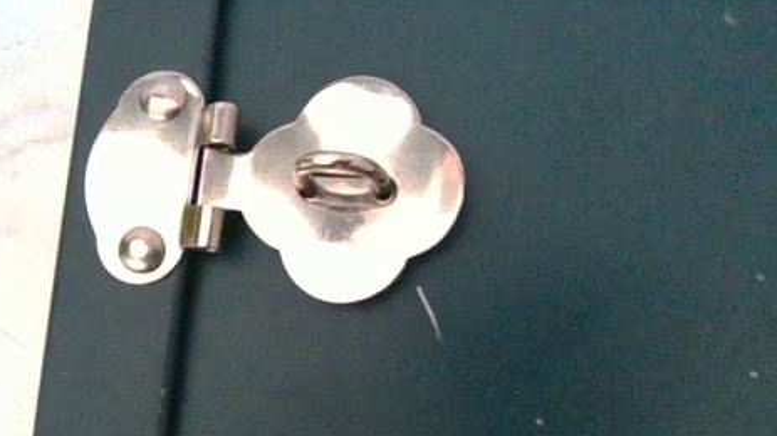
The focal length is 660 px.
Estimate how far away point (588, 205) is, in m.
0.066
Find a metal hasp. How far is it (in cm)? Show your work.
Location: (351, 188)
Endpoints: (86, 182), (463, 192)
Span in the image = sqrt((463 - 86)**2 + (192 - 182)**2) = 377 px
Actual span ~ 3.9 cm
Depth = focal length * actual span / span in the image = 660 * 3.9 / 377 = 6.8 cm
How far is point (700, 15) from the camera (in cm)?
6.5
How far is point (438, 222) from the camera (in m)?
0.065
